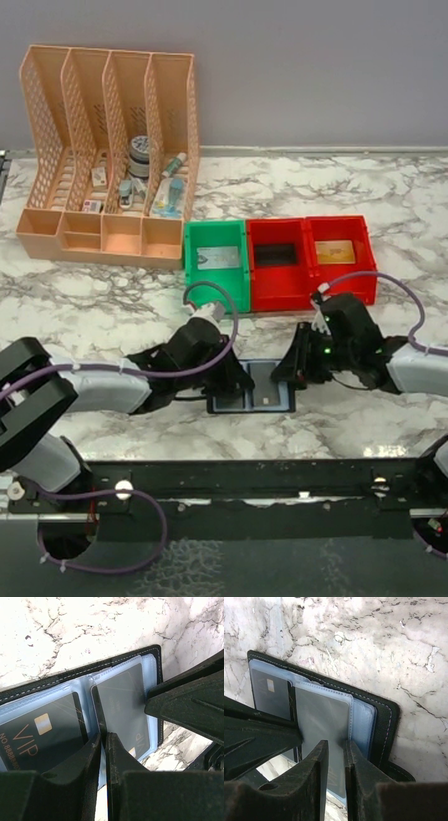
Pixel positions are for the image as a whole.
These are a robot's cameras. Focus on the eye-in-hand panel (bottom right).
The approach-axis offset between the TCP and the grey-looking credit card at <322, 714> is 0.9 in.
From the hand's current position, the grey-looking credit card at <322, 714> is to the left.
